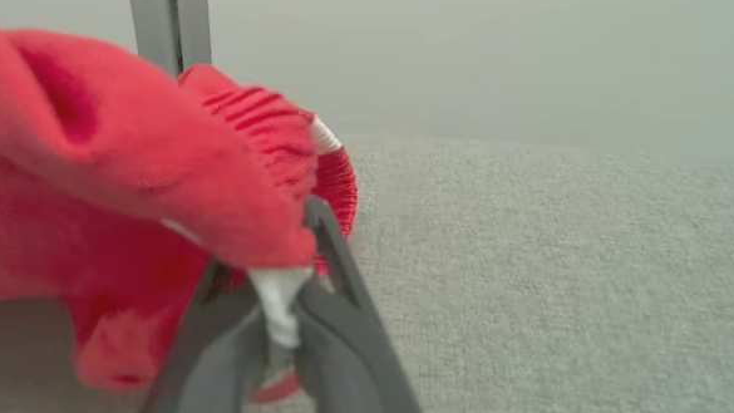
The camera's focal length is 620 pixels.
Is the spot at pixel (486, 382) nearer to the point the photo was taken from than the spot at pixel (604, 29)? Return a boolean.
True
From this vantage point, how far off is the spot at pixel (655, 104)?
642 mm.
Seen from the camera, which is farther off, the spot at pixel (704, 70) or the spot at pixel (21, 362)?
The spot at pixel (704, 70).
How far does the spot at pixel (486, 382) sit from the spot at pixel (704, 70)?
529 mm.
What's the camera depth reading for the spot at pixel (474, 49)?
606 mm.
